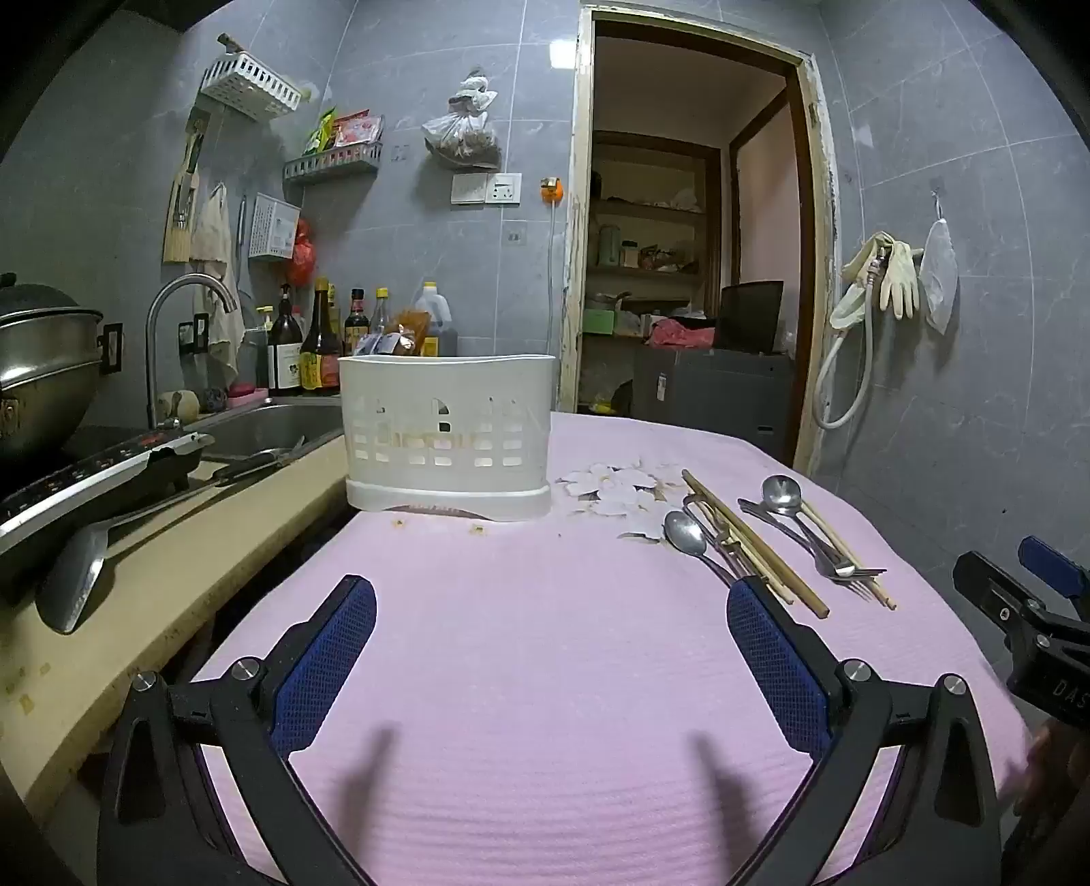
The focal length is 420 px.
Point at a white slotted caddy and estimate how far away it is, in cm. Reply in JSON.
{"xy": [447, 437], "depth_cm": 31.9}
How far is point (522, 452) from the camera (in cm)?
33.2
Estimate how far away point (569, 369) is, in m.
1.01
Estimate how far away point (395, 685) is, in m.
0.16
